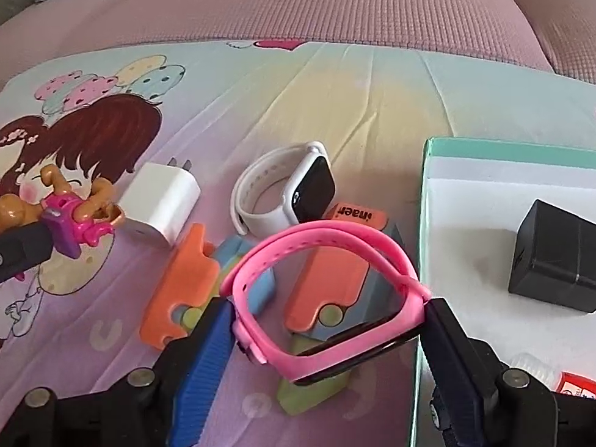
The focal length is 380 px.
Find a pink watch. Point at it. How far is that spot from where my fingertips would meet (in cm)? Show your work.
Where the fingertips would meet: at (326, 309), depth ≈ 12.9 cm
Pink watch: at (359, 239), depth ≈ 12.4 cm
Forward = object depth - fingertip depth = 12.4 - 12.9 = -0.5 cm
Right of the fingertips ≈ 1.1 cm
Down from the fingertips ≈ -2.6 cm
Total distance = sqrt(forward^2 + right^2 + down^2) = sqrt((-0.5)^2 + 1.1^2 + (-2.6)^2) = 2.9 cm
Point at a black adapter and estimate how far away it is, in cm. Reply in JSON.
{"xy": [566, 264], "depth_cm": 14.3}
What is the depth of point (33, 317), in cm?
18.0
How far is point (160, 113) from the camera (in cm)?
28.4
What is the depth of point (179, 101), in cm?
29.3
